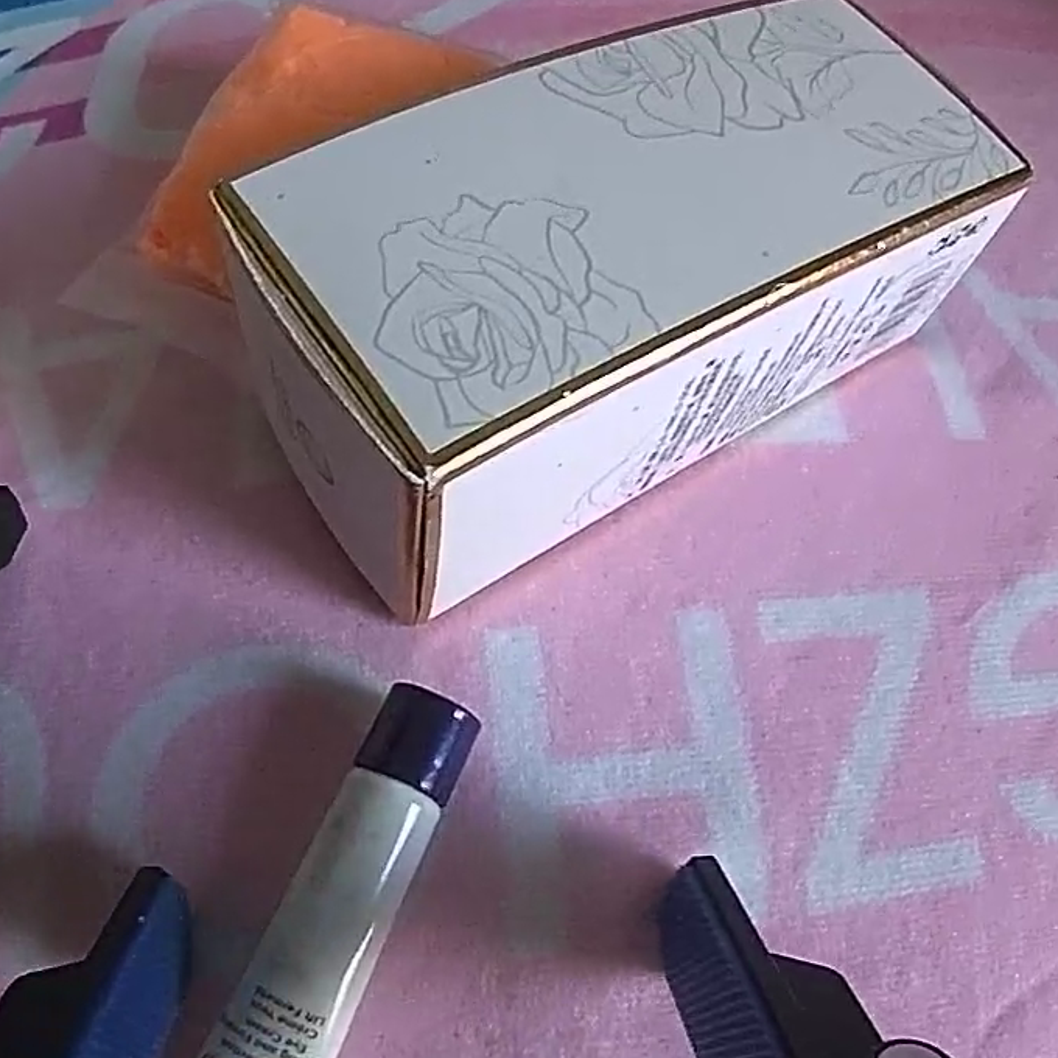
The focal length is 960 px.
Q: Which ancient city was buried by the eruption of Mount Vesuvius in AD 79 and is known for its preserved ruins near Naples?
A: Pompeii
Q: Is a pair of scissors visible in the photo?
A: No, it is not.
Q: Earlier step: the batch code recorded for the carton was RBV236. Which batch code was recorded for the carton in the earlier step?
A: The batch code recorded for the carton was RBV236.
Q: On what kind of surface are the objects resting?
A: Pink fabric with pale printed letters
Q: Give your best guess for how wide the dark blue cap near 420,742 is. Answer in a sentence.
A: The breadth of the dark blue cap near 420,742 is about 1.2 cm.
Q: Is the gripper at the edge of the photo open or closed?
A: The gripper is open.
